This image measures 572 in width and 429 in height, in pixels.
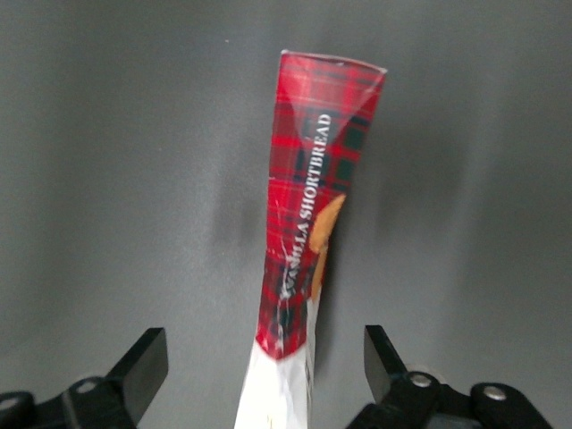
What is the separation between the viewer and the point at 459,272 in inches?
9.45

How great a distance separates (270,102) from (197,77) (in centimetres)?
5.0

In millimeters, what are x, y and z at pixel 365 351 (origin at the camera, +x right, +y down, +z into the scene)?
(32, 55, 143)

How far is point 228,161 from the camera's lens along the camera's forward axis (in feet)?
0.753

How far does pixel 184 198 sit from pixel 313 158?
136mm

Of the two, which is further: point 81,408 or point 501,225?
point 501,225

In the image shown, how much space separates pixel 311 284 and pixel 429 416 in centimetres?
6.5

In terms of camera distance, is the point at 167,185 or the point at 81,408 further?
the point at 167,185

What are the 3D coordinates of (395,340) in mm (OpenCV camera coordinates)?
(77, 88, 248)

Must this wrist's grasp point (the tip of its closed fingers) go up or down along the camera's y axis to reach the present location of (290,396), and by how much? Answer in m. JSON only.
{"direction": "down", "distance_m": 0.022}

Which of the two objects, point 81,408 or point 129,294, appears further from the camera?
point 129,294

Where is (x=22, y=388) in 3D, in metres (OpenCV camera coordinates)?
(-0.197, 0.126, 0.257)

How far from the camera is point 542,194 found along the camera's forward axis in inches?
9.10

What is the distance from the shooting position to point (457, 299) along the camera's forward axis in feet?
0.799

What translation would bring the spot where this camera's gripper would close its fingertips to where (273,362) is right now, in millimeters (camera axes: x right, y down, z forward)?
(6, 5, -25)

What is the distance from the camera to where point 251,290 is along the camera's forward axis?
0.797 feet

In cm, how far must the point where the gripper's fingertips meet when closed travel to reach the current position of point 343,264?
9.4

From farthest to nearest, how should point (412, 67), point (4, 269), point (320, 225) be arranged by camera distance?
point (4, 269), point (412, 67), point (320, 225)

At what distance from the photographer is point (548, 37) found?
0.709 feet

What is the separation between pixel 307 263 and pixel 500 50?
7.71 inches

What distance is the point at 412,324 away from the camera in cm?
24.7

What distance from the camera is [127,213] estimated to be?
23.6cm

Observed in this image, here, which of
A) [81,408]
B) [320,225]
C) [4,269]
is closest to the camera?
[81,408]

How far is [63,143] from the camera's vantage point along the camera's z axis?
229 millimetres

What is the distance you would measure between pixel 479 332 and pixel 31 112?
13.47 inches

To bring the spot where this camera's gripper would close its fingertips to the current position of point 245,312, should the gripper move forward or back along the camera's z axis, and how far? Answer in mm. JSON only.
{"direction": "forward", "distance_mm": 82}

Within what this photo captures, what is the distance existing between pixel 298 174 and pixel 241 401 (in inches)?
4.16
